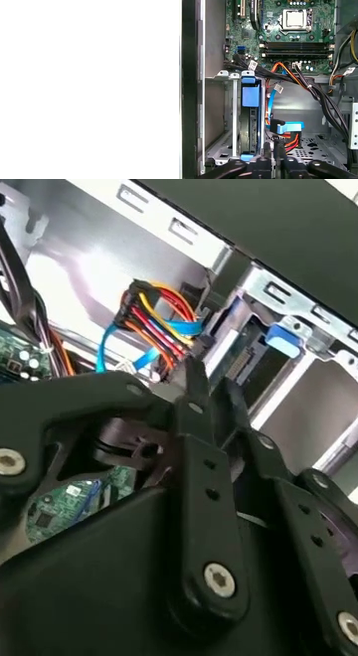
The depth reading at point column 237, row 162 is 10.4 centimeters.
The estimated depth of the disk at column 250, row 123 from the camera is 20.4 centimeters.
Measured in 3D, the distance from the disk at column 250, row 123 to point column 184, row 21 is 15.5 centimeters.
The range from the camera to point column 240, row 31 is 33.6 centimeters.
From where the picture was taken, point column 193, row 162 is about 18.5 centimeters away.
